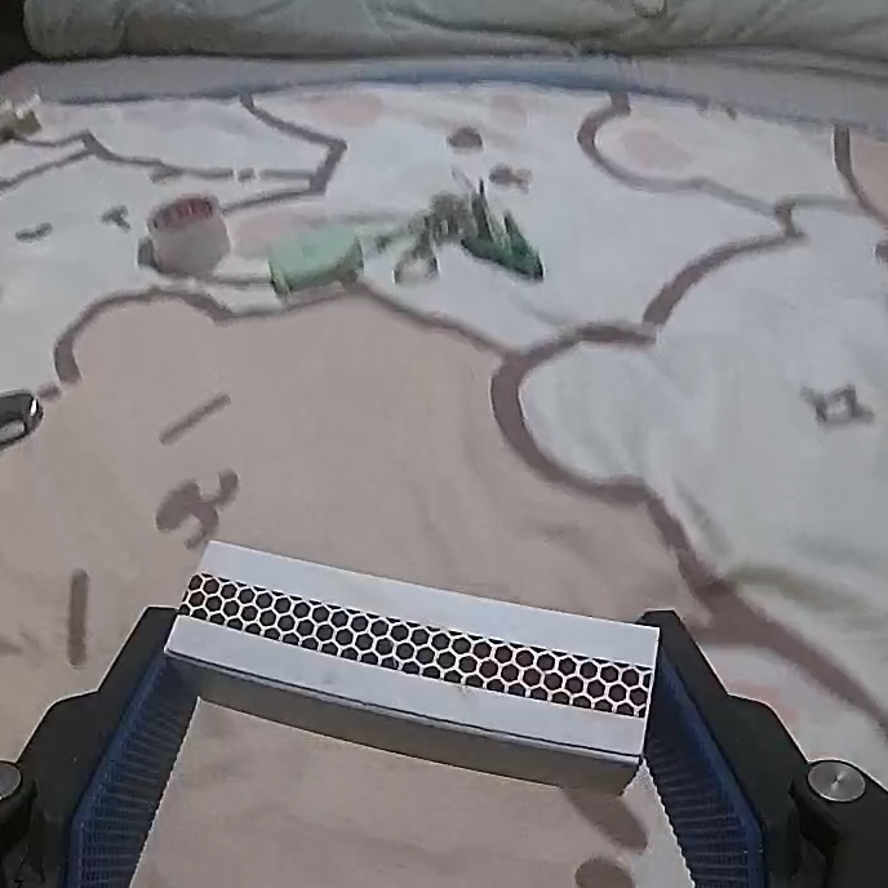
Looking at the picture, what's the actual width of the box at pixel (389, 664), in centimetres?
2.2 centimetres
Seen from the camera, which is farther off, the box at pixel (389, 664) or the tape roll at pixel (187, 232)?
the tape roll
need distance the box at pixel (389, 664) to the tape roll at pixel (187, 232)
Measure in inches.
14.5 inches
